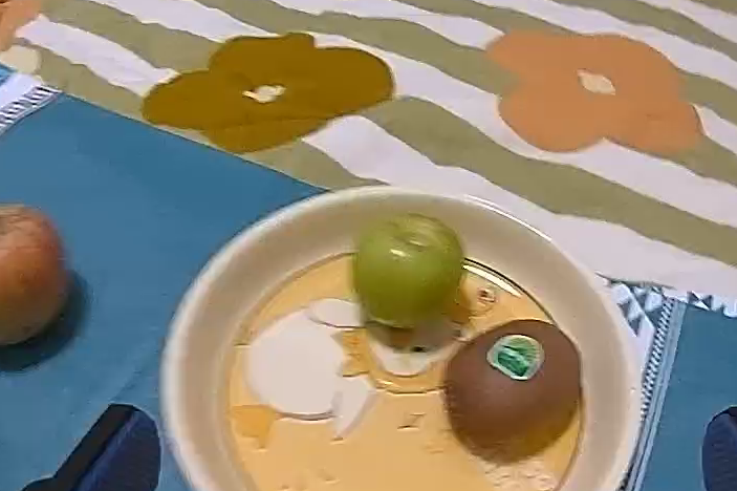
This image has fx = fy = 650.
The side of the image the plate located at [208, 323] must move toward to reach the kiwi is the right.
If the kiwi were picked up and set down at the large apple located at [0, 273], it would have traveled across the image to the left.
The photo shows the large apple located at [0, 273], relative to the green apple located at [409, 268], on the left.
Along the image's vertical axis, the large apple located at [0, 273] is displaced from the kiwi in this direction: up.
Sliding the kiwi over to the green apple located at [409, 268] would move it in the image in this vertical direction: up.
